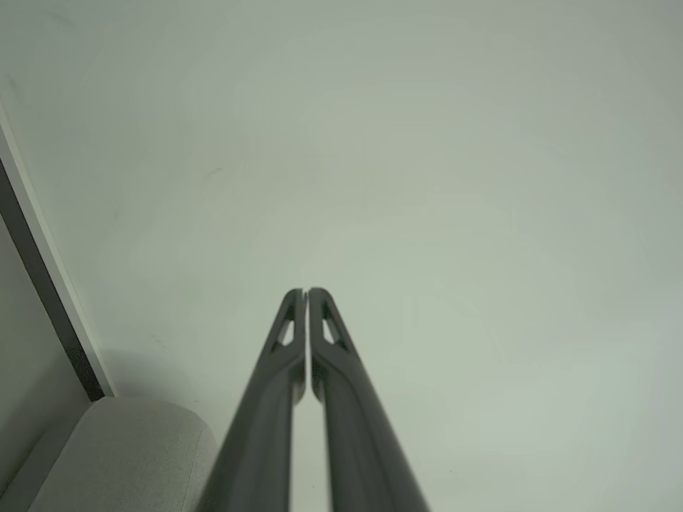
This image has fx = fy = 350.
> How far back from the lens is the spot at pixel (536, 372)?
about 83.3 centimetres
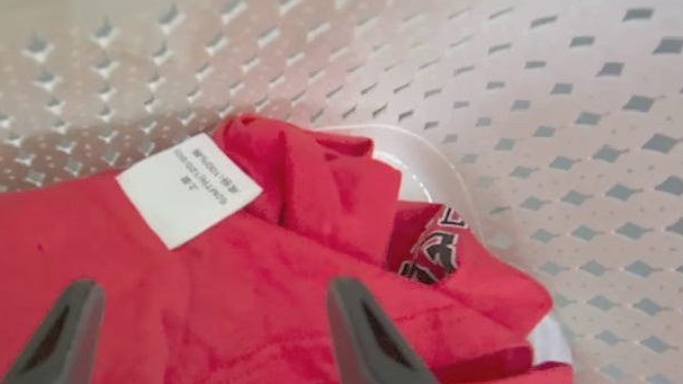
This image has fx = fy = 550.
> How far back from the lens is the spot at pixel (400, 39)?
about 16.7 centimetres
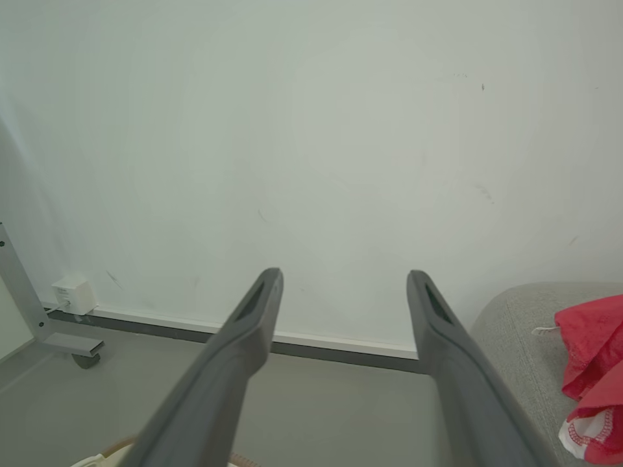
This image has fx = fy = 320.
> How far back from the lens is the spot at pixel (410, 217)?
about 57.9 centimetres
